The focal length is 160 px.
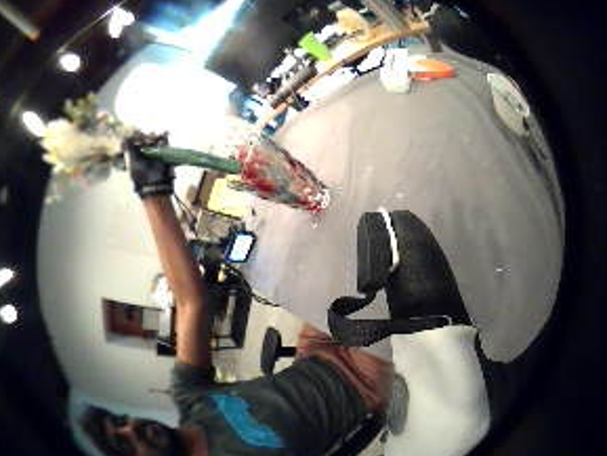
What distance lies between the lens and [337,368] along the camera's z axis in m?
0.351

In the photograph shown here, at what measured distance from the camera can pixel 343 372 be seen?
1.113 feet

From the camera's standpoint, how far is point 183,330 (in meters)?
0.252

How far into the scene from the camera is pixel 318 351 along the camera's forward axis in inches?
16.81

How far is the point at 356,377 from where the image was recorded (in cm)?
32.3

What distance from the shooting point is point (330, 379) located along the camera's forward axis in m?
0.310

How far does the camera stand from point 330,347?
0.416 meters

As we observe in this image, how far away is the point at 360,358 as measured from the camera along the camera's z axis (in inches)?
13.82
